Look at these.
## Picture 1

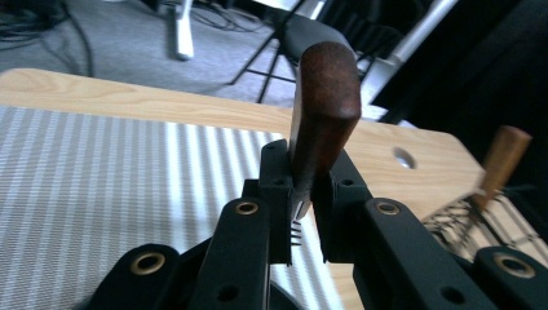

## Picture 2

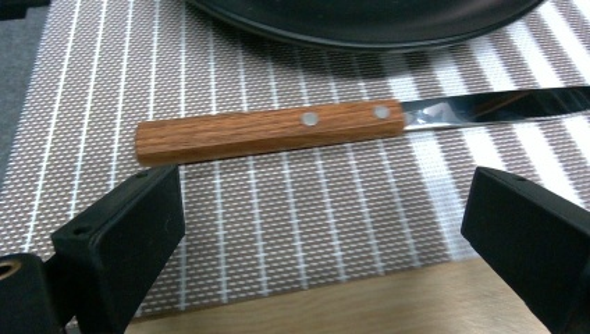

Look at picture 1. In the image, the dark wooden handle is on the right.
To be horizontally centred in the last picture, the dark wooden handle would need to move right.
